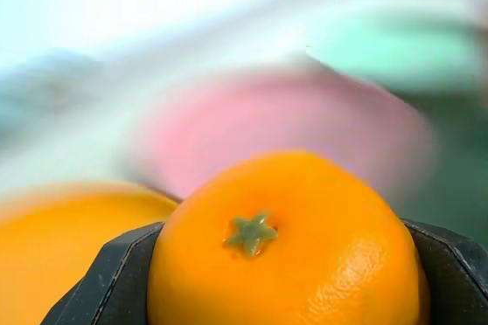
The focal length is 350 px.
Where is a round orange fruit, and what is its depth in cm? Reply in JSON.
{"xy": [288, 296], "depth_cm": 6.7}
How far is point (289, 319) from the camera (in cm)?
6.5
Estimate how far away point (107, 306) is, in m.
0.063
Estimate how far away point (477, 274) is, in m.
0.066
